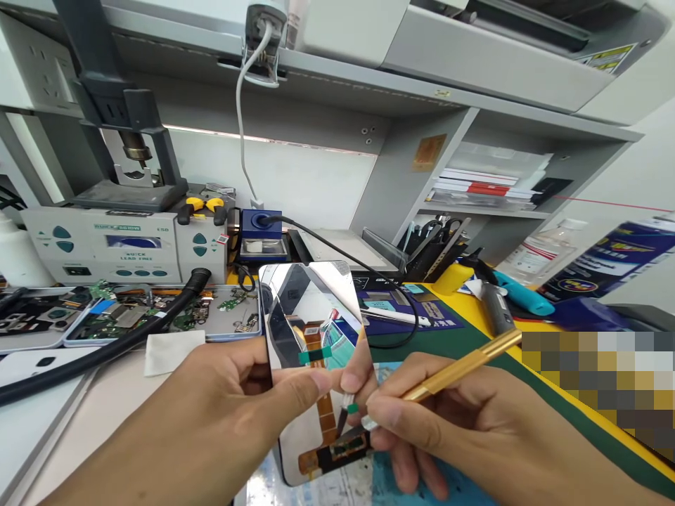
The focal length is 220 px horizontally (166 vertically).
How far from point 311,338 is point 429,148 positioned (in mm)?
390

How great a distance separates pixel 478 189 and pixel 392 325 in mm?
317

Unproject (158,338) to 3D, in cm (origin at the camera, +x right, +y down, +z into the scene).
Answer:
(-16.3, 10.4, 17.8)

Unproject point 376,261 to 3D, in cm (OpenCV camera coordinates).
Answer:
(5.8, 1.9, 38.1)

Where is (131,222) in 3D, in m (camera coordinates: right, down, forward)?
(-0.213, -0.042, 0.197)

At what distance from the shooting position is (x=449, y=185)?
0.391 metres

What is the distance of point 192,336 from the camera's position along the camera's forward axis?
0.196 metres

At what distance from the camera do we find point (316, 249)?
376 mm

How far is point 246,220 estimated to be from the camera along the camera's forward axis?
0.359 meters

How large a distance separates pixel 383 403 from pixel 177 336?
0.601 ft

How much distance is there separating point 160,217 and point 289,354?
0.713 ft

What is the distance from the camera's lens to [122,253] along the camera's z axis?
0.209m

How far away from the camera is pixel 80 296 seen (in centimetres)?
20.8

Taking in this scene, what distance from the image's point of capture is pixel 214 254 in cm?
24.8

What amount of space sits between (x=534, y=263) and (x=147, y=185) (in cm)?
66.8

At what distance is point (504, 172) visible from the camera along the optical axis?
16.81 inches

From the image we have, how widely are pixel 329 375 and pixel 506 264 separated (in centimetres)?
54.4

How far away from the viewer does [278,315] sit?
5.65 inches
